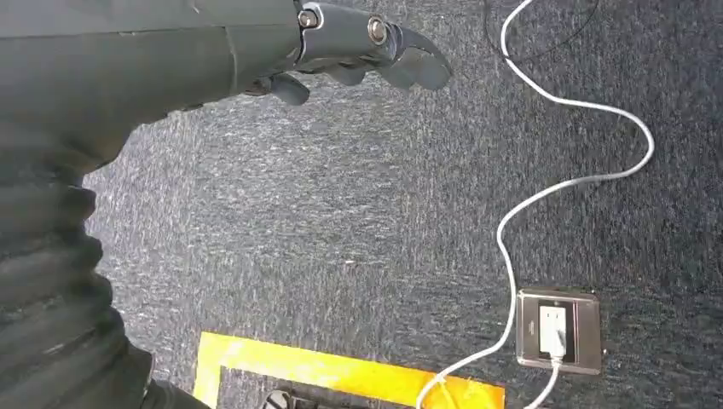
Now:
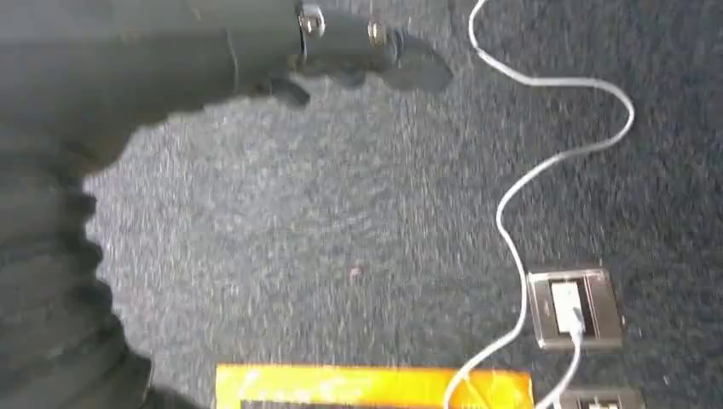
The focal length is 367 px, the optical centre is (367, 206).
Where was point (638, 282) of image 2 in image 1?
[626, 316]
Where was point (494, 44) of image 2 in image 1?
[524, 55]
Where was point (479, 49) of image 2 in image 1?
[508, 57]
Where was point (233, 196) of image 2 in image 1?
[239, 167]
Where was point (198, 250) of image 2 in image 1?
[198, 215]
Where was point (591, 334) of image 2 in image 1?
[570, 358]
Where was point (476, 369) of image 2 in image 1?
[453, 374]
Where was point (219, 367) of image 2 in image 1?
[204, 333]
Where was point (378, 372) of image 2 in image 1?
[358, 363]
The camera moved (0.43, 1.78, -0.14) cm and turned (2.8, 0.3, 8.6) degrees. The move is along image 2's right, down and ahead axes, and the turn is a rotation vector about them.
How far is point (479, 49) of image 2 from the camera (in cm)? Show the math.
Same point in image 1: (508, 57)
Lens distortion: small
With the camera's turn undone = (508, 57) rotated by (-2.8, -0.3, -8.6) degrees = (481, 59)
Disparity in y = 59 − 49 = 10 px
Pixels from centre = 59 − 206 = -147 px
Depth = (focal length × move down − pixels from centre × move ahead) ÷ disparity = (367 × 1.78 − (-147) × (-0.14)) ÷ 10 = (653.26 − 20.58) ÷ 10 = 632.68 ÷ 10 = 63.3 cm
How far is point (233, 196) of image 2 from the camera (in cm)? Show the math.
Same point in image 1: (239, 167)
Lens distortion: small
With the camera's turn undone = (239, 167) rotated by (-2.8, -0.3, -8.6) degrees = (234, 205)
Disparity in y = 205 − 196 = 9 px, too small to triangulate
Depth by eye ≈ 72.7 cm
